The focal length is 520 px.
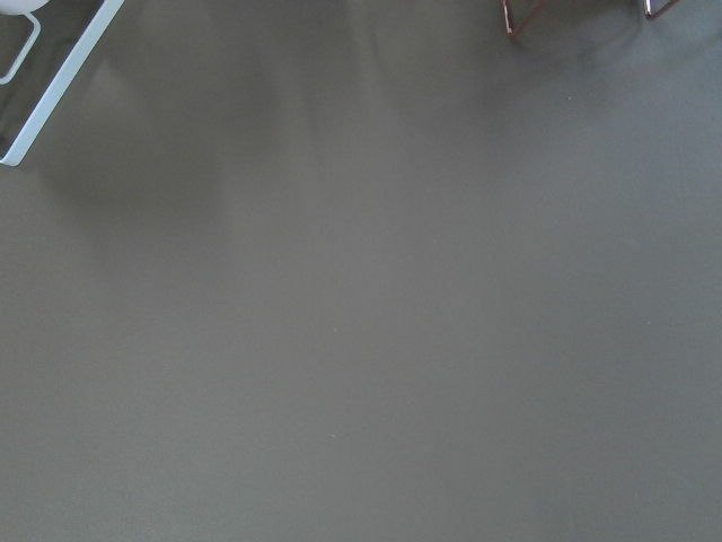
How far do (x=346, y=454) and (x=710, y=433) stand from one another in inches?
9.40

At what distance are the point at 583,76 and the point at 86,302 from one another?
13.94 inches

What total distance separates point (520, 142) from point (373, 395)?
19.0 cm

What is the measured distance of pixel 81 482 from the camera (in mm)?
347

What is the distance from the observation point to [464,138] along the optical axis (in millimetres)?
339

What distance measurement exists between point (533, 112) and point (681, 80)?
0.323ft

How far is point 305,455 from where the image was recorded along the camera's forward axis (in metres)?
0.346

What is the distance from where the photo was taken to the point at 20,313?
1.125 ft

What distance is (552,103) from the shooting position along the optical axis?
338 millimetres

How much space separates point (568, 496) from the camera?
344mm

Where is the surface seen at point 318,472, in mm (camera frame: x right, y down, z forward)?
(-28, 131, 346)

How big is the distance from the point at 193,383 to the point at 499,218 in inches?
8.93

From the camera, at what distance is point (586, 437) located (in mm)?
343

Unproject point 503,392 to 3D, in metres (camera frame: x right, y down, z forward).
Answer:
(0.093, 0.077, 0.343)

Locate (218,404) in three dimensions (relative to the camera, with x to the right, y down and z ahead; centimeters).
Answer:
(-9.4, 8.6, 34.5)

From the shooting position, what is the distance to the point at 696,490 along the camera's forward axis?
34.3 cm

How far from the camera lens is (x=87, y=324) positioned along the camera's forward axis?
0.343m

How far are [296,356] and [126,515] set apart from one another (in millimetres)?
155
